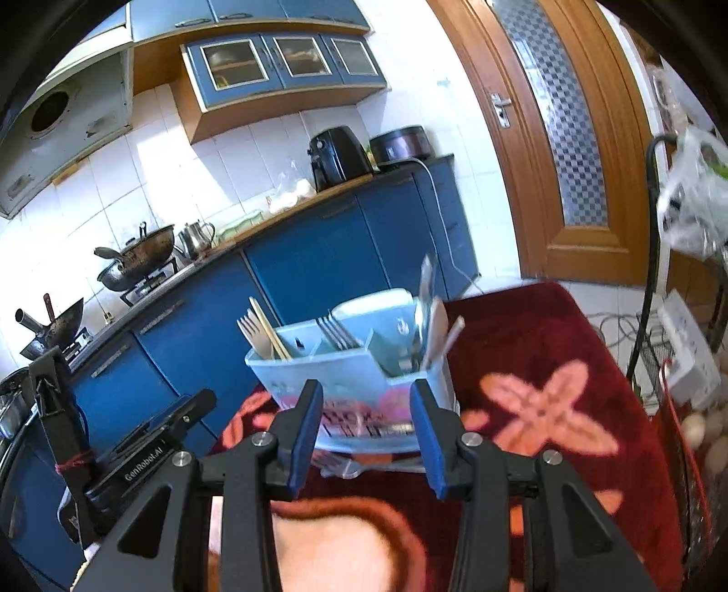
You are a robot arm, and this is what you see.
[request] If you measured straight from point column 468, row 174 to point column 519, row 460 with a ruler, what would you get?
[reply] 159.1 cm
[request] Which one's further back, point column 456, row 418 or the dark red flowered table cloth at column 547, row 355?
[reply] The dark red flowered table cloth at column 547, row 355
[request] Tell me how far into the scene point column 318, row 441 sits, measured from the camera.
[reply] 30.8 cm
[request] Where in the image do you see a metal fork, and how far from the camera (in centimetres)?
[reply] column 360, row 466, 26.5 cm
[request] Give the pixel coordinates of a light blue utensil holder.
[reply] column 365, row 364
